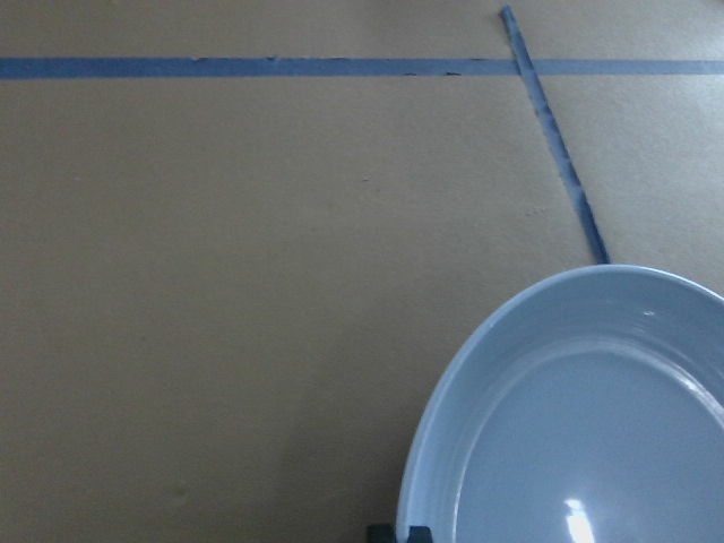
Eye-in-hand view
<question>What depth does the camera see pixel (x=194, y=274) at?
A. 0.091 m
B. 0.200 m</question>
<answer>B</answer>
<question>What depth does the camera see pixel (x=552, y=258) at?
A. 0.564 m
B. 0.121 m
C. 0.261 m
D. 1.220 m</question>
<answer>C</answer>
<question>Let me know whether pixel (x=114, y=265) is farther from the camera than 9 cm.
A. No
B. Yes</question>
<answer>B</answer>
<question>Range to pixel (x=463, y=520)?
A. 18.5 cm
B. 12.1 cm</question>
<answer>A</answer>
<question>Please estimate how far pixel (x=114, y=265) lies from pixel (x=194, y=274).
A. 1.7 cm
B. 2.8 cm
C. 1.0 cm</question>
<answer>B</answer>
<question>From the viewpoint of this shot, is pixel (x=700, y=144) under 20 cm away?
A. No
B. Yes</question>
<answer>A</answer>
